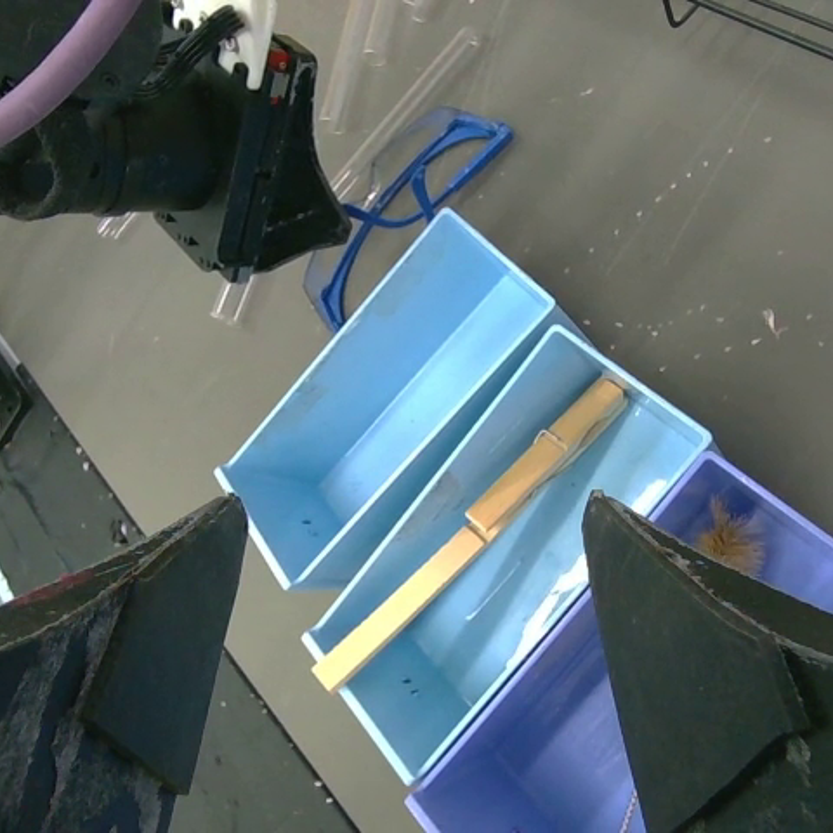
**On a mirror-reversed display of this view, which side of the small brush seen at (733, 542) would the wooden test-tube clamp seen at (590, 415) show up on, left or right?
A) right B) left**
A

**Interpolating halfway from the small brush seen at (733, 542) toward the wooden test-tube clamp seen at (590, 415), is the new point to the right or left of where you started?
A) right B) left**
B

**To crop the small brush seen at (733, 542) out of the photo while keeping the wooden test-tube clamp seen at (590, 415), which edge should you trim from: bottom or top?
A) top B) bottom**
B

